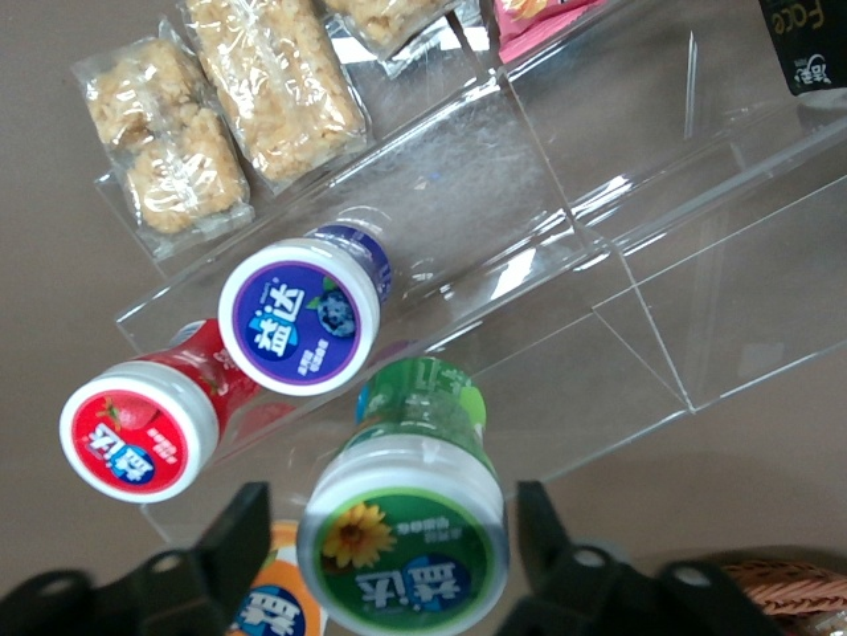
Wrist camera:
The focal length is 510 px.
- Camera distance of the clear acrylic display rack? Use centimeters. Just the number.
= 32.2
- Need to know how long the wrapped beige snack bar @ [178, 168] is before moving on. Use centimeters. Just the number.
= 11.2
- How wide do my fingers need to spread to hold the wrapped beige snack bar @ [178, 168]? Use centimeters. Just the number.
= 6.5
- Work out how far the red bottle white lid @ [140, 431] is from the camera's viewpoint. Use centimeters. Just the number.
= 19.2
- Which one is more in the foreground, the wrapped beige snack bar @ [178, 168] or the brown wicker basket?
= wrapped beige snack bar
